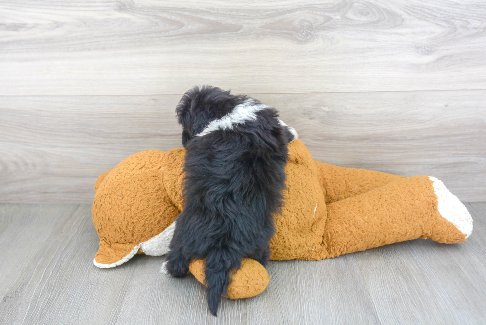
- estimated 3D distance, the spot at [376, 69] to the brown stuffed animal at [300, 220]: 309 mm
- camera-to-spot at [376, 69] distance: 850 mm
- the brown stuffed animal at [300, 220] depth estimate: 751 mm
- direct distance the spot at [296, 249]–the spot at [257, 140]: 204 mm
